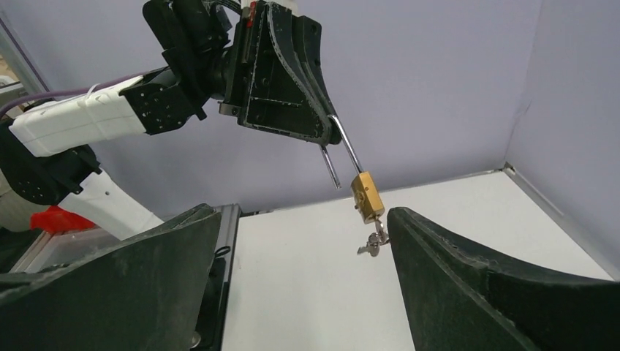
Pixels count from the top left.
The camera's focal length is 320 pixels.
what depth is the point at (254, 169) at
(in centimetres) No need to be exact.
~81cm

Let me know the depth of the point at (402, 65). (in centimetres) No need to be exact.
~68cm

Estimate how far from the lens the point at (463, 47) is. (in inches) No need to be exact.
~26in

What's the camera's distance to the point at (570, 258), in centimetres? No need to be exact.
~58cm

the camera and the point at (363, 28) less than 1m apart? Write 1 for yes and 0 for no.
1

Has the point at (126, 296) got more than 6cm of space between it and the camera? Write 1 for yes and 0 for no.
1

